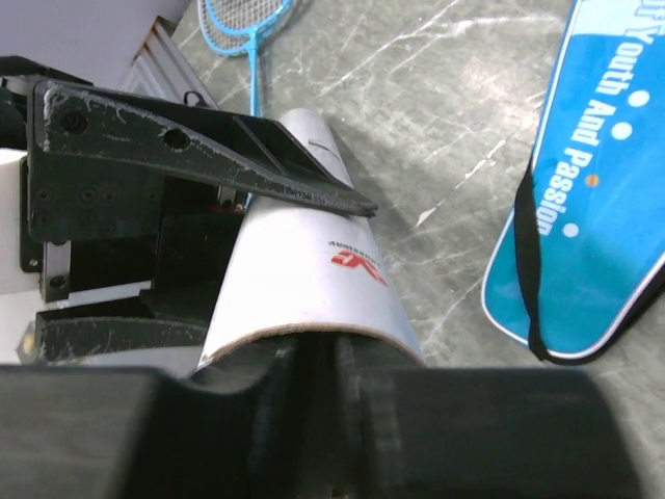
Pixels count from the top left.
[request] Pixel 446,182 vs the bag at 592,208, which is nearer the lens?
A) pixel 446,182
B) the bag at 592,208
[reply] B
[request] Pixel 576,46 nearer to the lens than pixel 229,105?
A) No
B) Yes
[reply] B
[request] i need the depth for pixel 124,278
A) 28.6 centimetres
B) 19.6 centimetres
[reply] B
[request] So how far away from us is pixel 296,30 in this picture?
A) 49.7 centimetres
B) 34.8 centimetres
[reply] A
